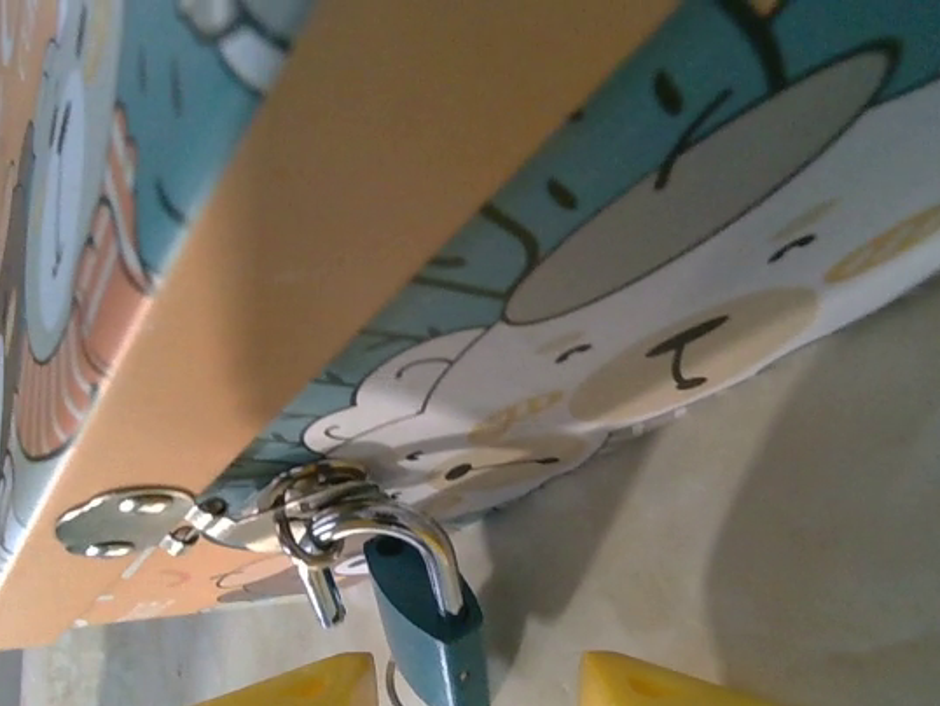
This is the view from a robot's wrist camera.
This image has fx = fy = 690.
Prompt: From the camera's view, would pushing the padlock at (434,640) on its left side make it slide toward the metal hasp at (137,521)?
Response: No

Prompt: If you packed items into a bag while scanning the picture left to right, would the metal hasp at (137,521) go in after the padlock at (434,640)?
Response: No

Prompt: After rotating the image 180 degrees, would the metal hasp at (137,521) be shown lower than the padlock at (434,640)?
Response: Yes

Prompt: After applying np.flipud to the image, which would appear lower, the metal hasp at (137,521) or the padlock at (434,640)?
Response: The metal hasp

